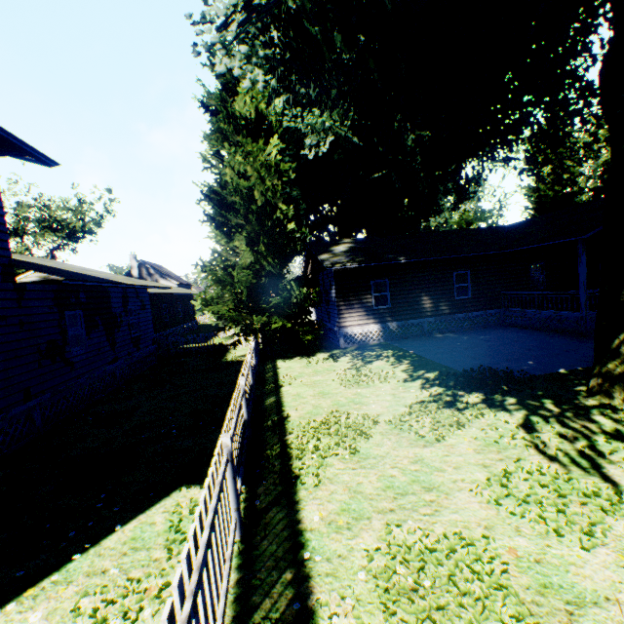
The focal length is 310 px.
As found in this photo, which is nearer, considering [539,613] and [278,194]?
[539,613]

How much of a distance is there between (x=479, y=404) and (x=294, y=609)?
6.40 metres

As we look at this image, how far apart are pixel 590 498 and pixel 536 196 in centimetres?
5360

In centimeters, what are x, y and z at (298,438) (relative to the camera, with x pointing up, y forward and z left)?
(-295, 729, 31)

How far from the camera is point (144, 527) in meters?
4.86

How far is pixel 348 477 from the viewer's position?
5594 millimetres

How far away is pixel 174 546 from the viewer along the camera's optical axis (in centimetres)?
443

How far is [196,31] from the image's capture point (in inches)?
369

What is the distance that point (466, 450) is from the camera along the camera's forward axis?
6027 millimetres

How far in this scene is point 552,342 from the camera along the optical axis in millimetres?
13609

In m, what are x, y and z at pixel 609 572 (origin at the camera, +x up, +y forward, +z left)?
(-2.84, 3.40, -3.24)

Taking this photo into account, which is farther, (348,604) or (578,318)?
(578,318)

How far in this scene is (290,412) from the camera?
887cm

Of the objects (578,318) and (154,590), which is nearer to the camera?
(154,590)

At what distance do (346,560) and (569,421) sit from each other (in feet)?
19.3

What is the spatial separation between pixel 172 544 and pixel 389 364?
10.0 meters

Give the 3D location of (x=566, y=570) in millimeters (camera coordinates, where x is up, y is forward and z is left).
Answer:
(-2880, 3471, -2836)

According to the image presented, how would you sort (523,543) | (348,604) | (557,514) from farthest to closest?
(557,514) > (523,543) > (348,604)

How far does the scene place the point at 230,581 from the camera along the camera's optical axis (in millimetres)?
3783

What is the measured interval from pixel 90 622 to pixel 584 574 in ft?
18.0

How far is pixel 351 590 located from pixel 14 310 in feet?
35.2

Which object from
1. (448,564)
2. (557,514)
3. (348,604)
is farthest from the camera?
(557,514)

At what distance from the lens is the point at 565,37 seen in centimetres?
997
